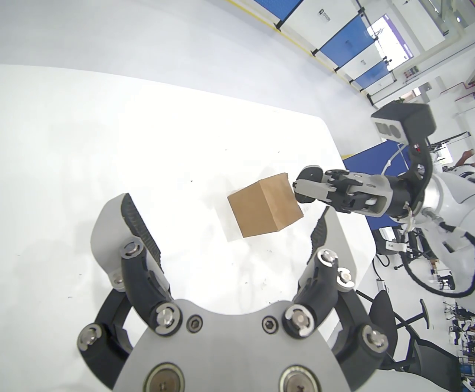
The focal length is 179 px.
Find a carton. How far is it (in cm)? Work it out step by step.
Pixel: (263, 209)
Opposite edges: (256, 182), (275, 231)
Size in pixels = √((275 − 256)² + (231 − 182)²) = 53 px
Actual size ≈ 7.9 cm
Distance from the camera = focal length × actual size / size in pixels = 179 × 7.9 / 53 = 26.7 cm
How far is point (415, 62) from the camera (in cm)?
392.2
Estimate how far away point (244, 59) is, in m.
1.897
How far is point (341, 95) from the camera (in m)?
3.964
